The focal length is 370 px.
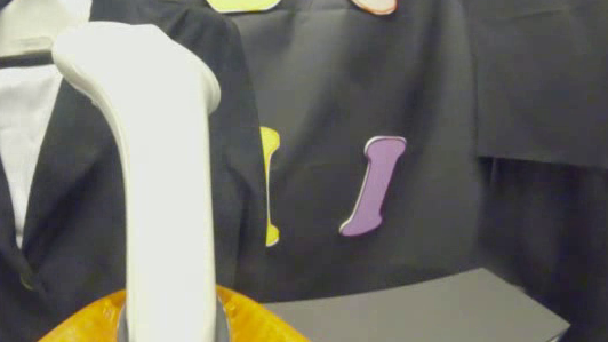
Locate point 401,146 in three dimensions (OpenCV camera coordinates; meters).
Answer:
(0.271, -0.067, 0.978)

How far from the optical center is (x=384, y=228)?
1019 millimetres

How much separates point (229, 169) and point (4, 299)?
260 millimetres

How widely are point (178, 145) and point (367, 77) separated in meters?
0.84

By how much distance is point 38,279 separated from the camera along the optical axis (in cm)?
25.0

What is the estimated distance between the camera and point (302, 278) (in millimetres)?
972

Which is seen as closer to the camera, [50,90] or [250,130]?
[50,90]

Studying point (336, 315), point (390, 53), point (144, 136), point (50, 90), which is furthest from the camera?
point (390, 53)

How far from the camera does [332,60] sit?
2.806ft

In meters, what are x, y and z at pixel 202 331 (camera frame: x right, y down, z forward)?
(-0.027, 0.058, 0.102)

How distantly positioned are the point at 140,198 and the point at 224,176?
0.21 m

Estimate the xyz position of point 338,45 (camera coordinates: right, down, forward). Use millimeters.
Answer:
(102, -341, 854)

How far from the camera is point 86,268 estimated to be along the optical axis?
0.27m

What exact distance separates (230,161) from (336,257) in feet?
2.41

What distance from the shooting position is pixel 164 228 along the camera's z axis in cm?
11.2

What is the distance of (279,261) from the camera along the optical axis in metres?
0.94

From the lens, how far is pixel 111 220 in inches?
11.05

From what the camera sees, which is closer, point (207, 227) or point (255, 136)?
point (207, 227)

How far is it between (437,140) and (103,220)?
0.92 meters

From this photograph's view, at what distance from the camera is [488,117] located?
93.4 cm

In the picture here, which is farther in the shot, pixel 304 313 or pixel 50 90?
pixel 304 313

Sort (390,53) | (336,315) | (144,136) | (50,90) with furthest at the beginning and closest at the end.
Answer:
(390,53) > (336,315) > (50,90) > (144,136)

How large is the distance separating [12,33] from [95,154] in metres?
0.15
